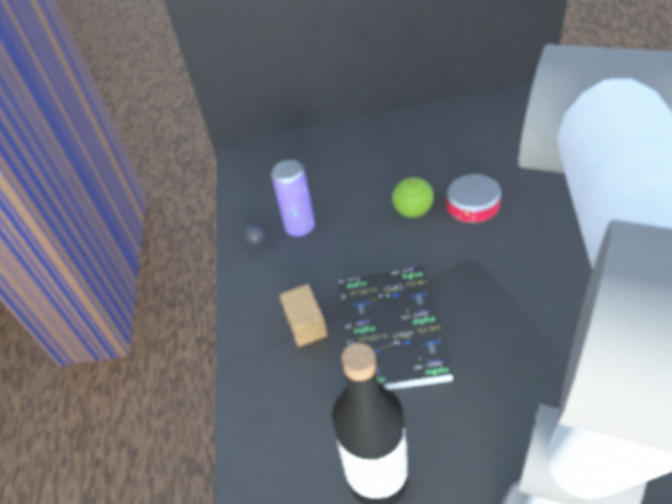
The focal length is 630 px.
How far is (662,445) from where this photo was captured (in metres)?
0.247

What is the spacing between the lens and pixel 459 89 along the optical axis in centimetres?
130.5

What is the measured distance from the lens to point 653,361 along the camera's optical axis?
8.99 inches

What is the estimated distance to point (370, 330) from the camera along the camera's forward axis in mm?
947

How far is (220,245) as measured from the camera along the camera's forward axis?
3.701 ft

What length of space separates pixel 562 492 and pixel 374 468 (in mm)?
196

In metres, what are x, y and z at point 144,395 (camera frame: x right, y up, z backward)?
(-0.638, -0.474, -2.013)

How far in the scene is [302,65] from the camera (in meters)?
1.216

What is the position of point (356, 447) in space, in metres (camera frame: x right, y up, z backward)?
(0.020, -0.205, -0.657)

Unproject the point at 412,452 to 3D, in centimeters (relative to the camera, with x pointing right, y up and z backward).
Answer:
(9.9, -26.5, -83.5)

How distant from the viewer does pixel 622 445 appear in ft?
1.085

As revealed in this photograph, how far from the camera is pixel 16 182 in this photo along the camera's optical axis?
5.074 feet

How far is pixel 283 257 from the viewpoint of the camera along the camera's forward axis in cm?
109.2
